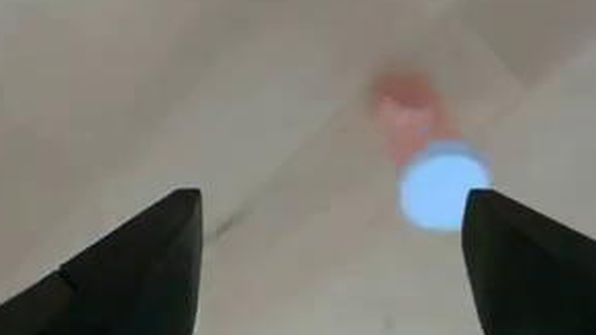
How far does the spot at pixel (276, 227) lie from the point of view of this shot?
268 mm
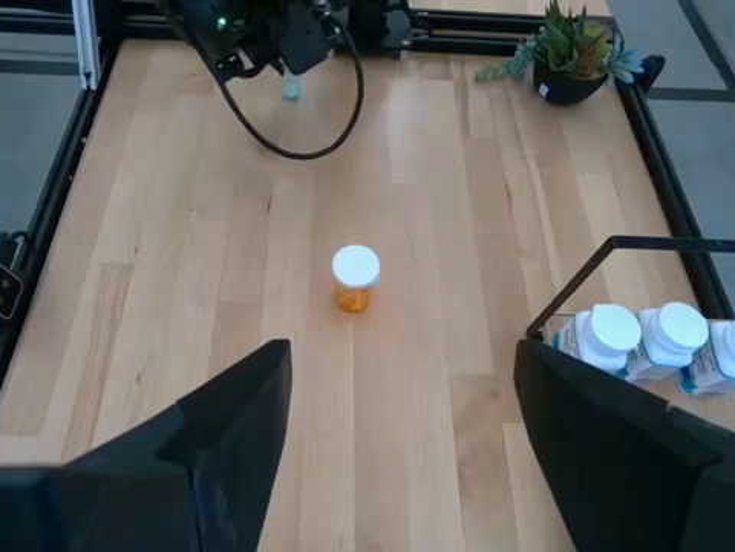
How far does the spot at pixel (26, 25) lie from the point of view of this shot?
683 mm
